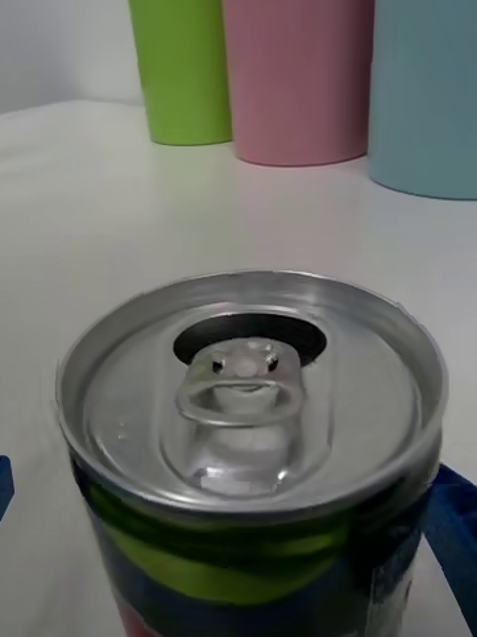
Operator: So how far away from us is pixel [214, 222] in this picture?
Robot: Estimated at 40.2 centimeters.
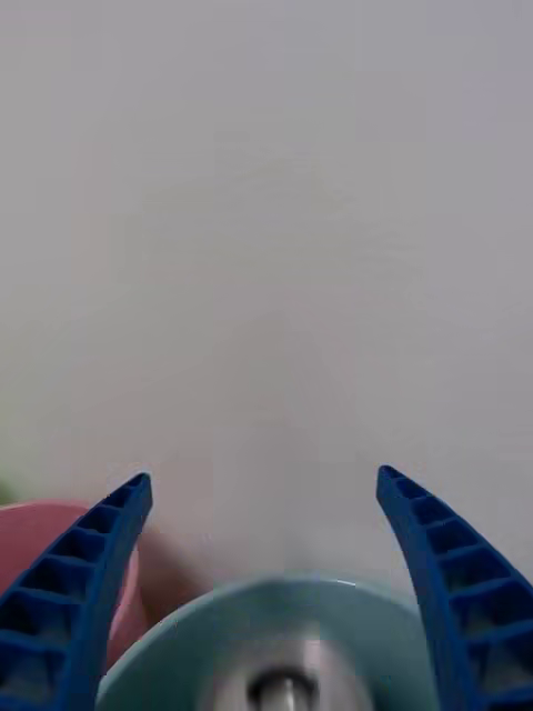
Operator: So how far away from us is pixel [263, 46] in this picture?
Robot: Estimated at 15.7 centimeters.
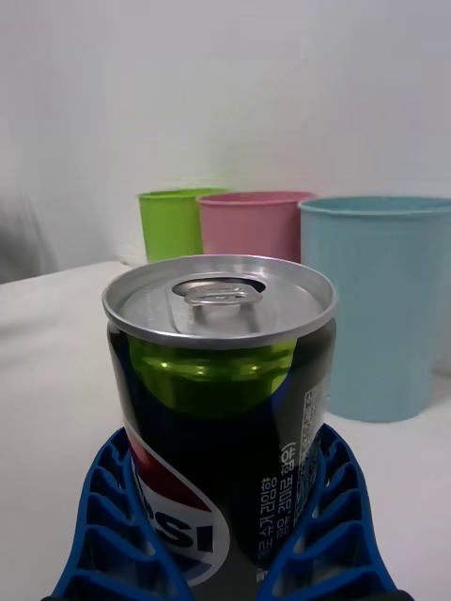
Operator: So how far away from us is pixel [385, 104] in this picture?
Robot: Estimated at 43.6 centimeters.
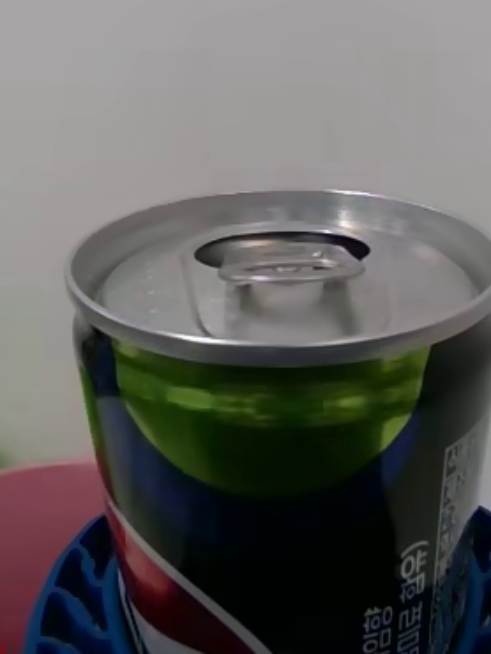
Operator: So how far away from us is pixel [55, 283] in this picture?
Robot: Estimated at 36.4 centimeters.
